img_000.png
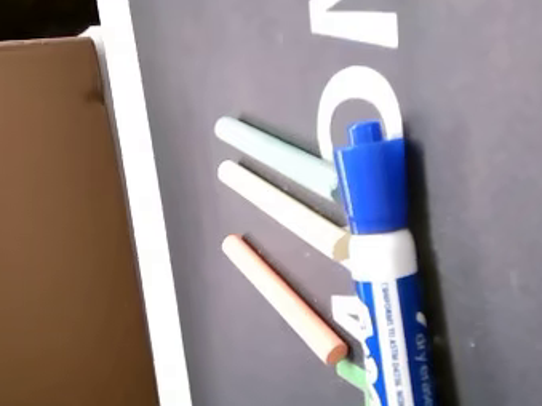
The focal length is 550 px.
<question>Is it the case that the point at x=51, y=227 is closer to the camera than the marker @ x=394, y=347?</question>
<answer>no</answer>
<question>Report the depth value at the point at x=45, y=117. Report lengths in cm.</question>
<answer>roughly 46.4 centimetres</answer>
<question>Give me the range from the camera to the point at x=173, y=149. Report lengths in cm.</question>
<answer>roughly 29.6 centimetres</answer>
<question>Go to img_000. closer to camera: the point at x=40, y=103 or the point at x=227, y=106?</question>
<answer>the point at x=227, y=106</answer>
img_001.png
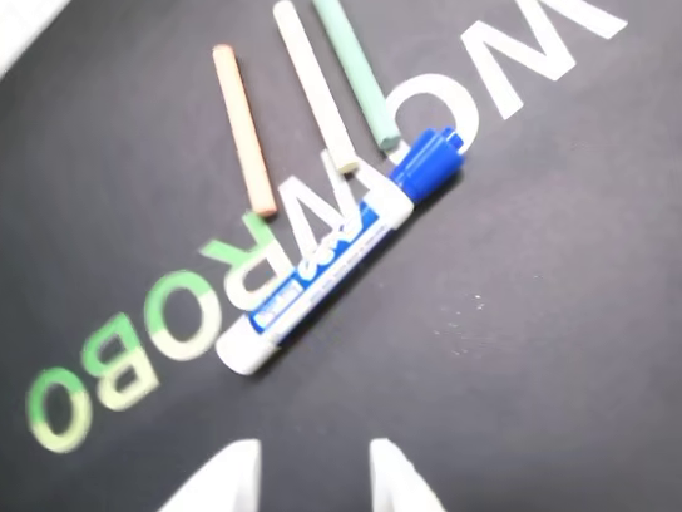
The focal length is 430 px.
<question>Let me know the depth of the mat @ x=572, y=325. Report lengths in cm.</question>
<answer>roughly 14.7 centimetres</answer>
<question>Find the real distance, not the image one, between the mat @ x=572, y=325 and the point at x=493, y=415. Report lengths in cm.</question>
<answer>roughly 4.1 centimetres</answer>
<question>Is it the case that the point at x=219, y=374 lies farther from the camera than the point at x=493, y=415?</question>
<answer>yes</answer>
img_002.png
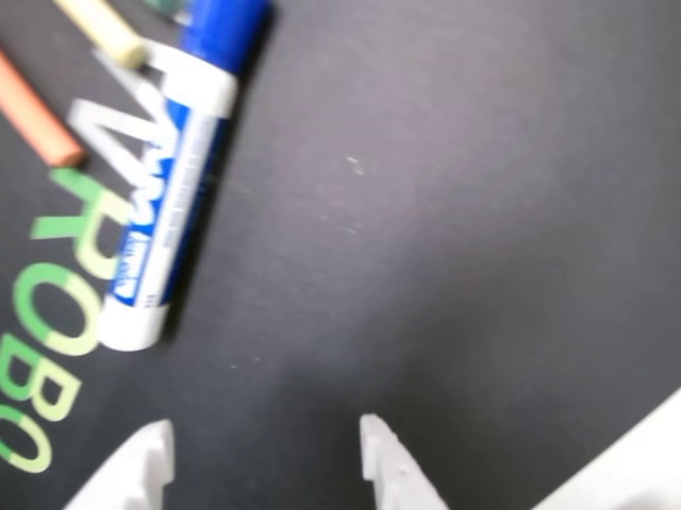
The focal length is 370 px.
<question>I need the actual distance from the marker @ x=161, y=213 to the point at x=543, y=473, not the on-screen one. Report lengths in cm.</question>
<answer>roughly 15.9 centimetres</answer>
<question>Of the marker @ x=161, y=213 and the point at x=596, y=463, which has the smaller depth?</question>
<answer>the marker @ x=161, y=213</answer>
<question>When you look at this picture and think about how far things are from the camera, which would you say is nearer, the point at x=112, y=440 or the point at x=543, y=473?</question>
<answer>the point at x=543, y=473</answer>
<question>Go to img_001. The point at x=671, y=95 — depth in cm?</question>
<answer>roughly 14.4 centimetres</answer>
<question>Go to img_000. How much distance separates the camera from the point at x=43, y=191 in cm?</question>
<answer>roughly 47.2 centimetres</answer>
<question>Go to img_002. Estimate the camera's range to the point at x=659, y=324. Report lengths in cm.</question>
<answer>roughly 11.3 centimetres</answer>
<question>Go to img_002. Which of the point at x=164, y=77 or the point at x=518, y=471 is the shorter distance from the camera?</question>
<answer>the point at x=164, y=77</answer>
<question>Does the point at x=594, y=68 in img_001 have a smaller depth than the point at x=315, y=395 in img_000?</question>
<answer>yes</answer>
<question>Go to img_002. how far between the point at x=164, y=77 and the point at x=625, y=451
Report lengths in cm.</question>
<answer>roughly 19.6 centimetres</answer>
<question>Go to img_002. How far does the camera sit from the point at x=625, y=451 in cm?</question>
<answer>roughly 12.7 centimetres</answer>
